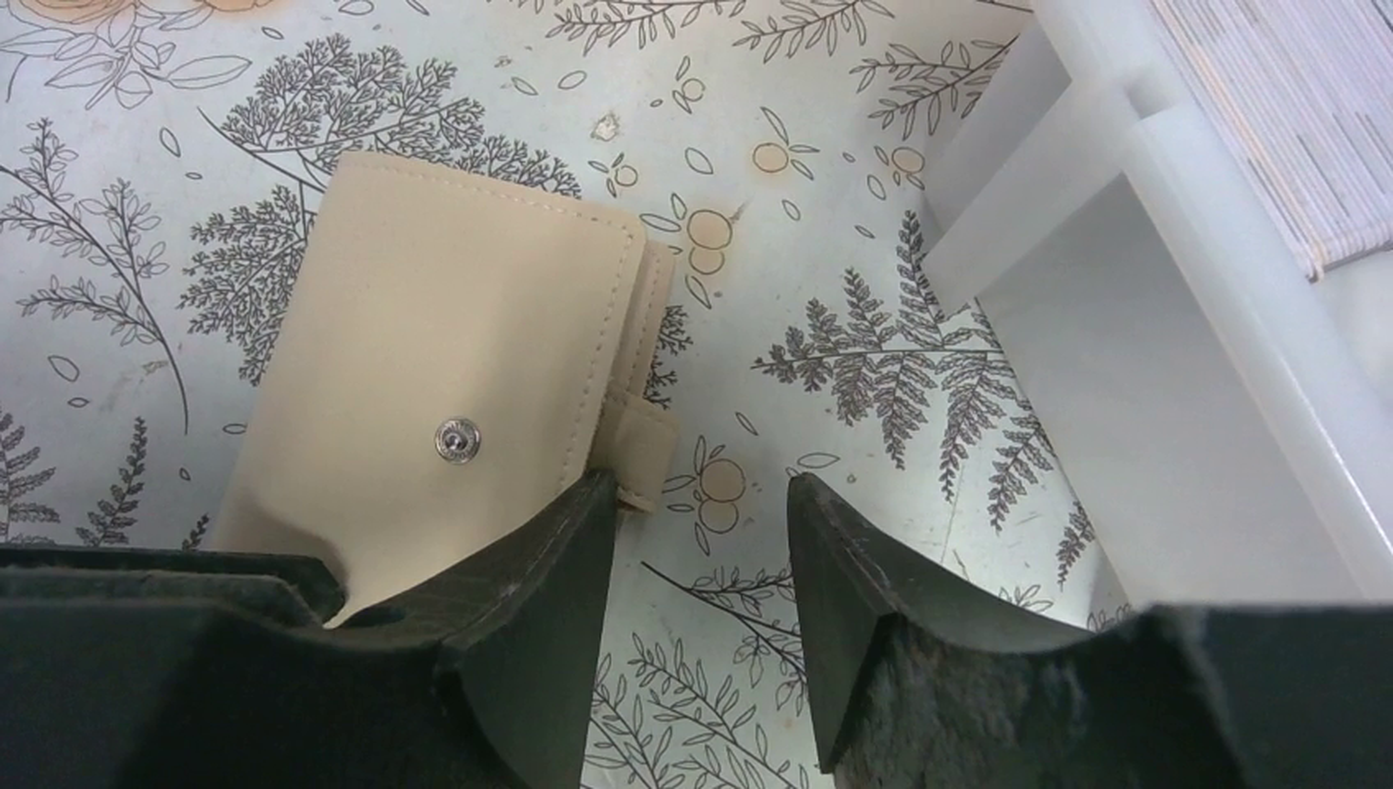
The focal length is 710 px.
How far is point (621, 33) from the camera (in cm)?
17.9
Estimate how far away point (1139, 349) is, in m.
0.11
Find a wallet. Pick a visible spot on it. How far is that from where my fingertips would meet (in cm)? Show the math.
Where the fingertips would meet: at (699, 490), depth ≈ 14.9 cm
Wallet: at (457, 373), depth ≈ 13.9 cm
Ahead = object depth − fingertip depth = 13.9 − 14.9 = -1.0 cm
Right of the fingertips ≈ -4.7 cm
Down from the fingertips ≈ -2.4 cm
Distance = √(ahead² + right² + down²) = √((-1.0)² + (-4.7)² + (-2.4)²) = 5.4 cm
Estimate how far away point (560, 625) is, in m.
0.10
